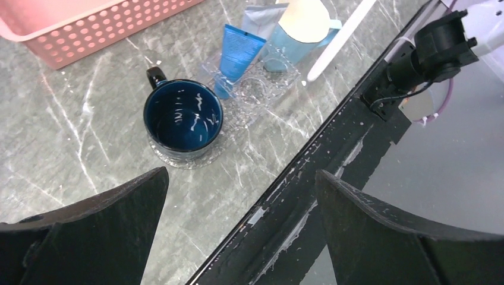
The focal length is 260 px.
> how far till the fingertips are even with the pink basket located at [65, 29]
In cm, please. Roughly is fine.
It's 21cm.
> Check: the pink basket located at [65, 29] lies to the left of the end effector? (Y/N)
Y.
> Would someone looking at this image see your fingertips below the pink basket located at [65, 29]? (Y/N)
Y.
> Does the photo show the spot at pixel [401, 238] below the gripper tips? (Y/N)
Y.
